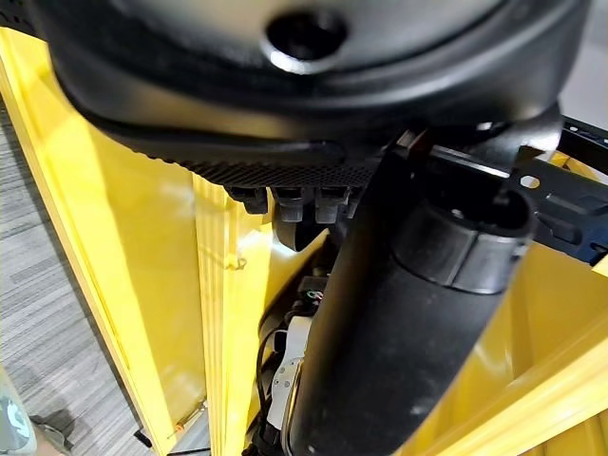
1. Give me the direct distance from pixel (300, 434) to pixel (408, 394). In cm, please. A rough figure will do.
I get 5 centimeters.
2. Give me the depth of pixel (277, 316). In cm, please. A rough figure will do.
Roughly 62 centimeters from the viewpoint.
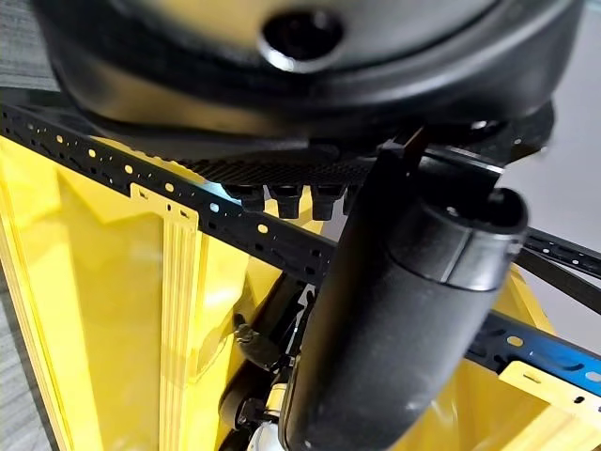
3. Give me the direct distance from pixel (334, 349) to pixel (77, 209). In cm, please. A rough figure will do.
I get 73 centimeters.
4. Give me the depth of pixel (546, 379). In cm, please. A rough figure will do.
Roughly 25 centimeters from the viewpoint.
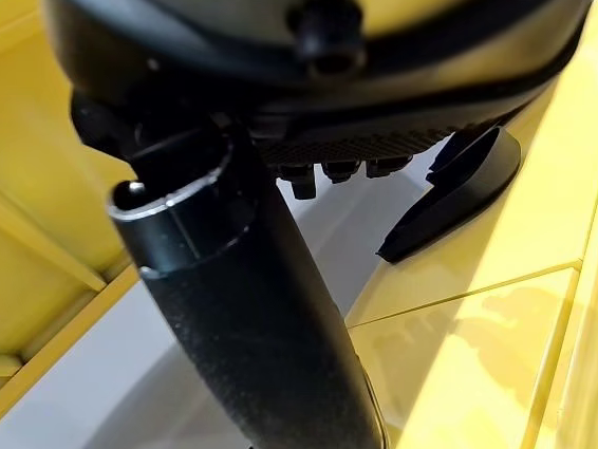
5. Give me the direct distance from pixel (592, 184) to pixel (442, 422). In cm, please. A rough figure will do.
I get 22 centimeters.
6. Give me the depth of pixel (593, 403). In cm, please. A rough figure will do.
Roughly 16 centimeters from the viewpoint.
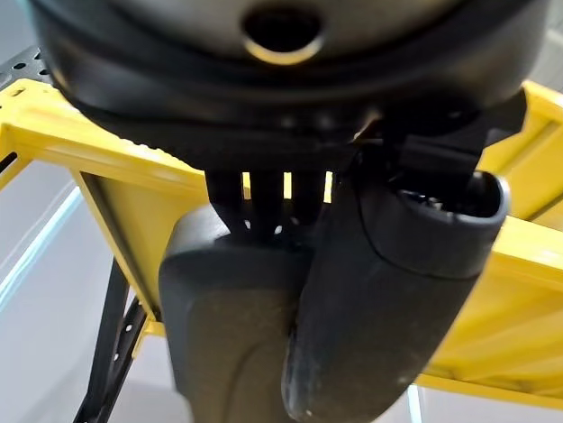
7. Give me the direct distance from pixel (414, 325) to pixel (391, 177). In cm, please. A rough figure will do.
I get 4 centimeters.
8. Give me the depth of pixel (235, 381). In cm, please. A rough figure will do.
Roughly 11 centimeters from the viewpoint.
